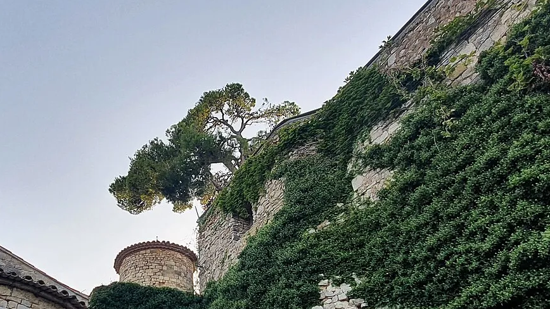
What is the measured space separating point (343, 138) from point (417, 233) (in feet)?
12.3

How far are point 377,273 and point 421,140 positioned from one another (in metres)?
2.42

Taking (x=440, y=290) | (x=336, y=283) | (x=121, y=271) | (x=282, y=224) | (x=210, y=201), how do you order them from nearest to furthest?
(x=440, y=290), (x=336, y=283), (x=282, y=224), (x=121, y=271), (x=210, y=201)

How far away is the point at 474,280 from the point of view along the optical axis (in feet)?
27.2

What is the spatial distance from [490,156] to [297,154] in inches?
207

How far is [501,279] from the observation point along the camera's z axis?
795 cm

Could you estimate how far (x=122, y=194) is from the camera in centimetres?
2341

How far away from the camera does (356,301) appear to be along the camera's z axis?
32.6ft

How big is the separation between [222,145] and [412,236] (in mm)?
14255

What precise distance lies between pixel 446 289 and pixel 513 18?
477 cm

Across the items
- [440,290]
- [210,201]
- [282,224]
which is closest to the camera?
[440,290]

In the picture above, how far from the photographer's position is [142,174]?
23054 millimetres

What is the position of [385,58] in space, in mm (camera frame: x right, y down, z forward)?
(2156, -1916, 12960)

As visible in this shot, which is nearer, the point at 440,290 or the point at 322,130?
the point at 440,290

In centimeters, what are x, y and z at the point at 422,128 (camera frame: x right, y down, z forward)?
(245, -38, 1075)

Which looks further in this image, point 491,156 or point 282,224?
point 282,224

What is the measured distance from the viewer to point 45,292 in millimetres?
9281

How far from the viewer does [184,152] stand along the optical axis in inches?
891

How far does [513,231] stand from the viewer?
27.0 feet

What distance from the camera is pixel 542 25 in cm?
982

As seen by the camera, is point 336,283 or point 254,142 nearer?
point 336,283

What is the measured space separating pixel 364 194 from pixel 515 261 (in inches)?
144

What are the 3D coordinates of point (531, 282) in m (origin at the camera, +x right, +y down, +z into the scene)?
(3.06, 1.62, 7.62)
